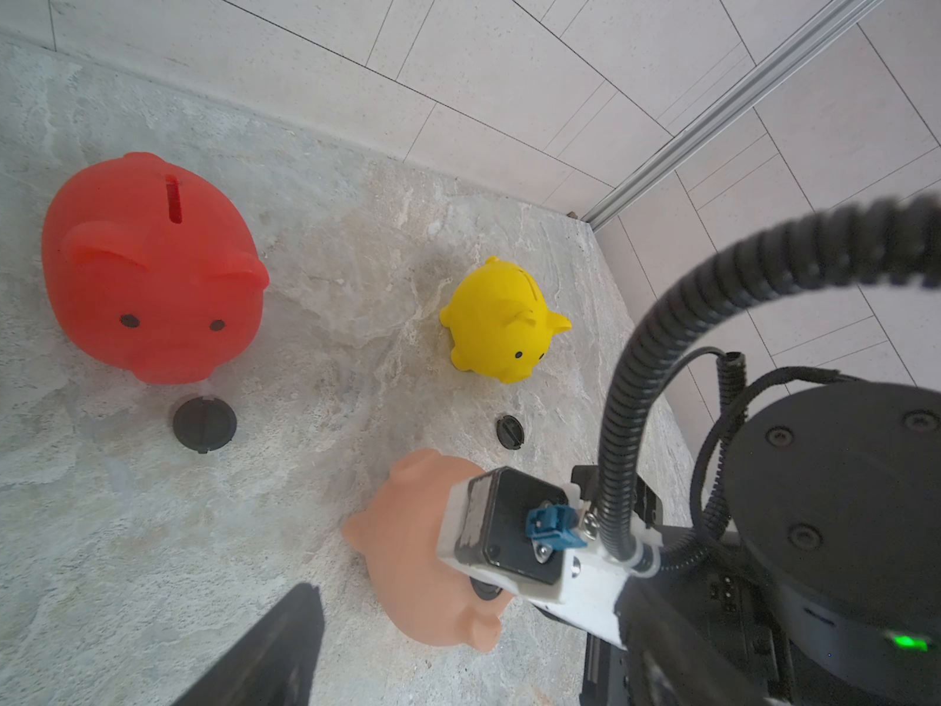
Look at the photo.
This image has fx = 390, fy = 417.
- If the robot picked up the red pig, would it need to carry it left or right to reach the yellow piggy bank?
(A) left
(B) right
- (B) right
- i'm wondering: would 6cm forward take the fingertips past the red pig?
(A) No
(B) Yes
- (A) No
- i need to know: does the yellow piggy bank go farther from the camera or closer to the camera when it's moved to the red pig?
(A) closer
(B) farther
- (A) closer
- In the camera frame, which vertical direction should the end effector take to avoid the red pig: down or up?
(A) up
(B) down
- (B) down
